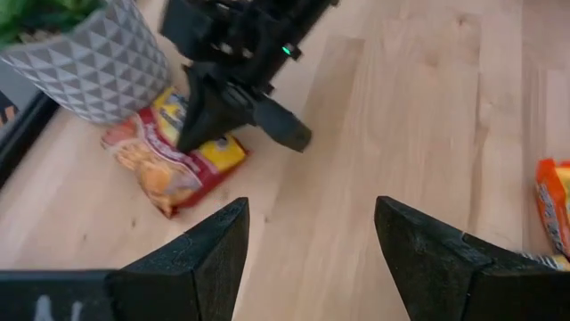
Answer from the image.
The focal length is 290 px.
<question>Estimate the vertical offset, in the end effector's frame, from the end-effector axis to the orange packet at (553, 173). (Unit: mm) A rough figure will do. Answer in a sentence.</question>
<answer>The gripper's vertical error to the orange packet at (553, 173), expressed in its own frame, is 41 millimetres down.</answer>
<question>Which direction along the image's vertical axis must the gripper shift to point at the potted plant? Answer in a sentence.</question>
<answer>In the camera picture, the jaws need to travel toward the potted plant by going up.</answer>
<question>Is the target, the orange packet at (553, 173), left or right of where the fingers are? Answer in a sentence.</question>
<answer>To grasp the orange packet at (553, 173), the jaws have to slide right.</answer>
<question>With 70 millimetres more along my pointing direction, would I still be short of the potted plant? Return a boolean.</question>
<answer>True</answer>
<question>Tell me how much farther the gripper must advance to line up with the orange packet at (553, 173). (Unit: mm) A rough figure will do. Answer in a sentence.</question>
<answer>Along where the gripper points, the separation between its tips and the orange packet at (553, 173) is 143 millimetres.</answer>
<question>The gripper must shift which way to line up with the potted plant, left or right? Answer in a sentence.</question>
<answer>In the photo, the potted plant is found to the left of the gripper.</answer>
